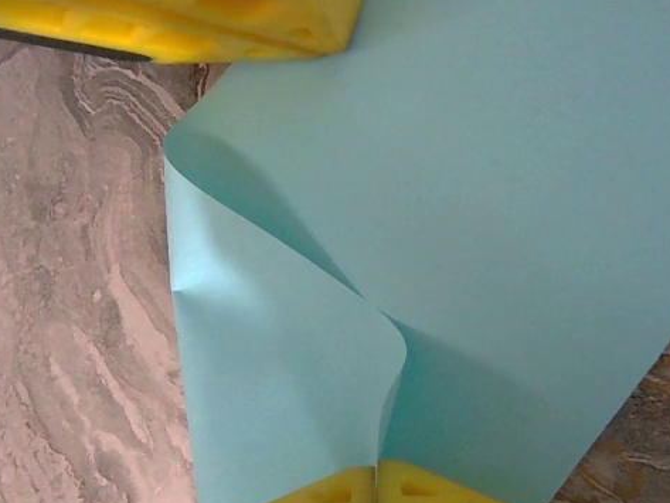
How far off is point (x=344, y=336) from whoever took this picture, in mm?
Roughly 100 mm.
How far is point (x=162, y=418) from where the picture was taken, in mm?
Roughly 115 mm from the viewpoint.
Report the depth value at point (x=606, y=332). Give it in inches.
Looks like 3.3 in.
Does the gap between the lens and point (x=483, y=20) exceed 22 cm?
no
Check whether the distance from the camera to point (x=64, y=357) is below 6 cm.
no
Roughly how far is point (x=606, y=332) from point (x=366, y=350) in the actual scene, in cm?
Straight line: 4.0 cm.
